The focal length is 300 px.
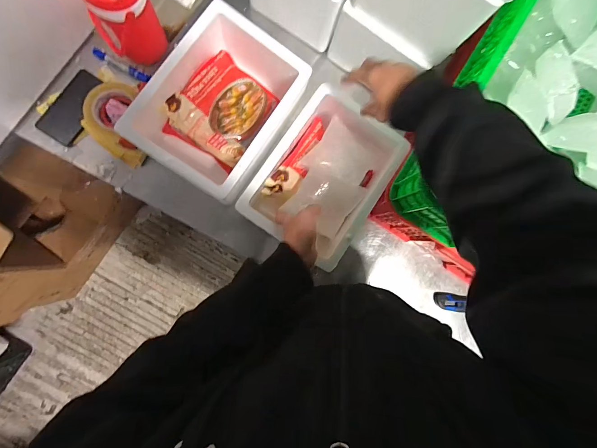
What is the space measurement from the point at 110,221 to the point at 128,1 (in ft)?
3.364

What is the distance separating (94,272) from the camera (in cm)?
143.2

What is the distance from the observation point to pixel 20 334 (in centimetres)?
135.0

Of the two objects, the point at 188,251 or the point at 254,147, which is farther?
the point at 188,251

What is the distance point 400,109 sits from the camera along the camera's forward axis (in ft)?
1.243

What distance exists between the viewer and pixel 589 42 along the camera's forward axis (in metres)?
0.531

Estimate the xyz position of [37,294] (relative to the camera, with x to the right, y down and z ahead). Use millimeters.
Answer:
(-936, 251, 1127)

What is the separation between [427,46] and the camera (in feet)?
1.820

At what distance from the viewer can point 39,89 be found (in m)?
0.631

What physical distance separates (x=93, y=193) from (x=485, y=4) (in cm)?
133.6

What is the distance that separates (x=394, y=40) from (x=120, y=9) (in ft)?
1.658

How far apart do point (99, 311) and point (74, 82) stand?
3.673ft

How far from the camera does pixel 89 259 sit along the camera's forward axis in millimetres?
1308

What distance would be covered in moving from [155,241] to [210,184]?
3.589 feet

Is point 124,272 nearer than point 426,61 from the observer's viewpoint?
No

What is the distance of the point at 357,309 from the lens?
1.581ft

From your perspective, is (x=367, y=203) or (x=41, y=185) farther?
(x=41, y=185)

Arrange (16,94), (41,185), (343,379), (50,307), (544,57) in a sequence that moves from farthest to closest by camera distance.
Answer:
(50,307), (41,185), (16,94), (544,57), (343,379)

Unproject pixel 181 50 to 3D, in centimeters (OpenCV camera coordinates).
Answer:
(-20.7, -30.9, 53.2)

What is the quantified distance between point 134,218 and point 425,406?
1420mm

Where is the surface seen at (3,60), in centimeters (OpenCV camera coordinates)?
(-52.8, -29.5, 55.0)

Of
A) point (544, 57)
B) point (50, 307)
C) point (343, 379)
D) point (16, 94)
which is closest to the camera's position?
point (343, 379)

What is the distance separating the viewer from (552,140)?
51.9 cm
